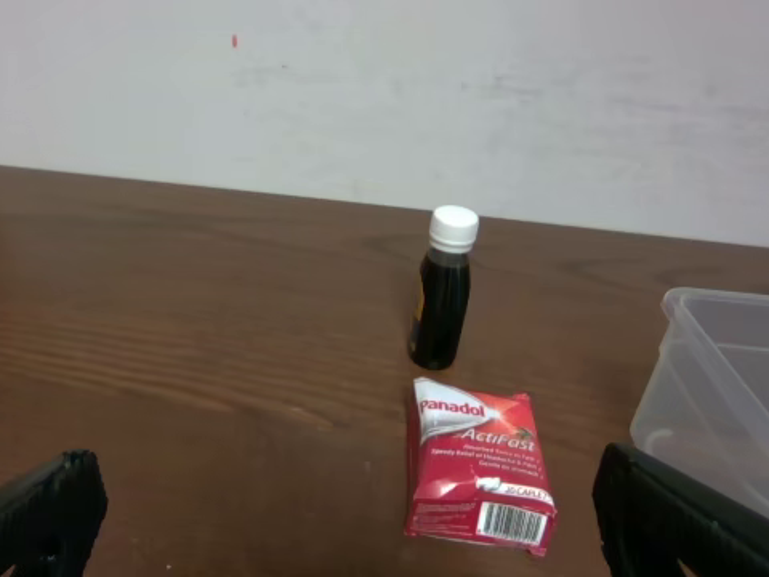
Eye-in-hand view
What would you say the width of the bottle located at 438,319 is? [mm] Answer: Approx. 31 millimetres.
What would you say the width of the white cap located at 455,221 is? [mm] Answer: Approx. 27 millimetres.
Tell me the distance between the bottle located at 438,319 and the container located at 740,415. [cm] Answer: Approx. 16.8 centimetres.
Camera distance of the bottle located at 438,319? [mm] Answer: Approx. 347 millimetres.
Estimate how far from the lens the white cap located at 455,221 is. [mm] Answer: Approx. 319 millimetres.
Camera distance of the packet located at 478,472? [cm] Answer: Approx. 25.4 centimetres.
